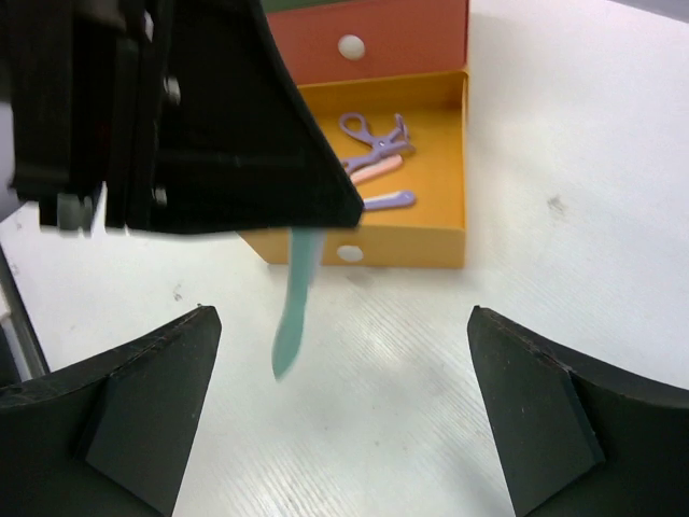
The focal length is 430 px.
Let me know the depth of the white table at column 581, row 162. 14.7 in
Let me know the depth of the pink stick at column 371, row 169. 16.4 in
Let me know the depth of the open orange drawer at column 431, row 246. 12.8 in
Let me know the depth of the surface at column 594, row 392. 2.9 in
